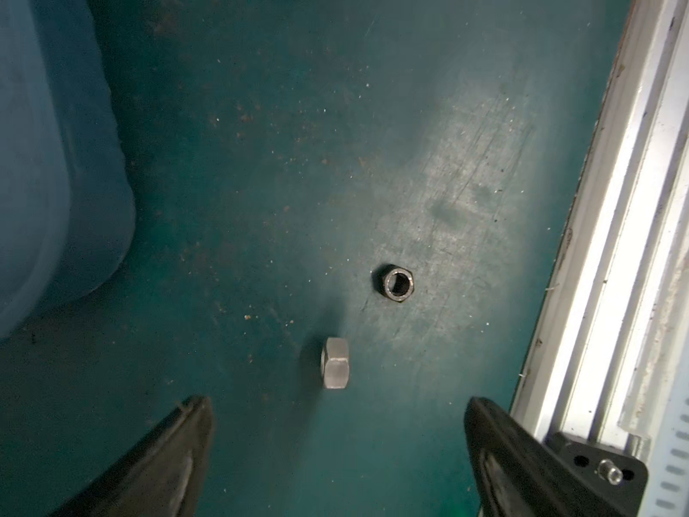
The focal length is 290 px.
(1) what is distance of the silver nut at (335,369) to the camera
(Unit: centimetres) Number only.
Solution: 14.4
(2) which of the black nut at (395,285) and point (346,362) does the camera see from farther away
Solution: black nut at (395,285)
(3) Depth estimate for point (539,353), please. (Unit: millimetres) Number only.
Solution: 187
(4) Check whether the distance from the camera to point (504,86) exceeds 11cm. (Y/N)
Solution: Y
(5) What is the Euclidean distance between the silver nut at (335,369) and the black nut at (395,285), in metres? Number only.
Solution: 0.055
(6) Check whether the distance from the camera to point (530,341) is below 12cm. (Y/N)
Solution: N
